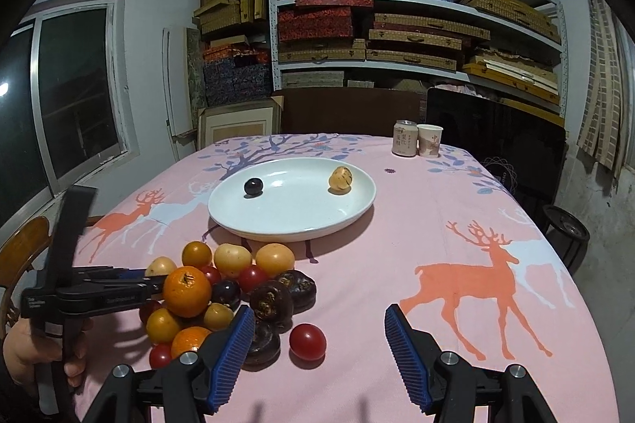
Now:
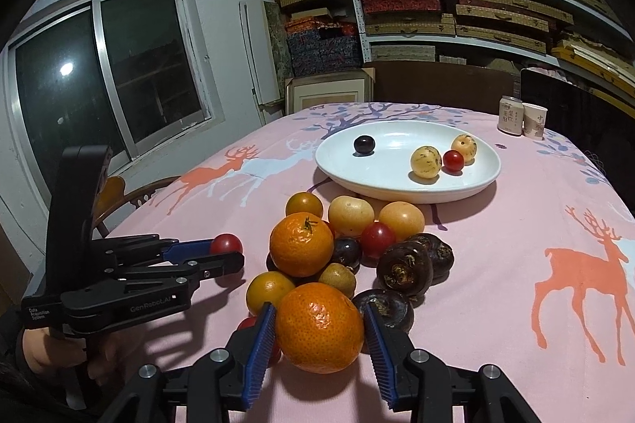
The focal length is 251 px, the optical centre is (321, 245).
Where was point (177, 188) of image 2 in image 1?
[95, 235]
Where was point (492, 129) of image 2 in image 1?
[386, 153]
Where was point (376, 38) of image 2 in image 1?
[288, 65]
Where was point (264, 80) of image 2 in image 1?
[178, 111]
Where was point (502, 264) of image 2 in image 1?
[366, 288]
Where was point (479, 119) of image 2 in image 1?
[374, 144]
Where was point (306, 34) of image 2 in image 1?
[221, 63]
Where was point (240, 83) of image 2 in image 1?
[156, 114]
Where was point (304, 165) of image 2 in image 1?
[201, 210]
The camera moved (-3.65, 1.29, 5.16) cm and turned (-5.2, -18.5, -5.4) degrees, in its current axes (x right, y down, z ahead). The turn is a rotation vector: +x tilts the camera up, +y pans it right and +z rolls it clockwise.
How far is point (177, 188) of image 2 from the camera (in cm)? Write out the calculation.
Same point in image 1: (95, 235)
Lens distortion: too large to triangulate
Depth: about 38.7 cm
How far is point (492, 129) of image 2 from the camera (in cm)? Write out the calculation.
Same point in image 1: (386, 153)
Lens distortion: too large to triangulate
Depth: about 45.3 cm
